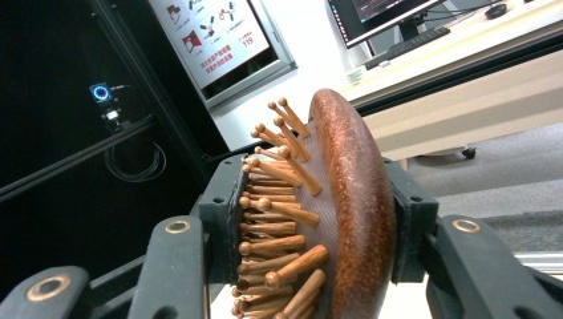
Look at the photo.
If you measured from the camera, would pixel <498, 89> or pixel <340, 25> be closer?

pixel <498, 89>

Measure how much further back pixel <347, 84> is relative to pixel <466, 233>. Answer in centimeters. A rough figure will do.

122 cm

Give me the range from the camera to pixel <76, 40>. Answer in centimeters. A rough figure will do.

120 cm

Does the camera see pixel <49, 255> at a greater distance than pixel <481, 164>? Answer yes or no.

no

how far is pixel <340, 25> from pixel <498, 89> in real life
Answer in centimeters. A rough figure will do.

80 cm

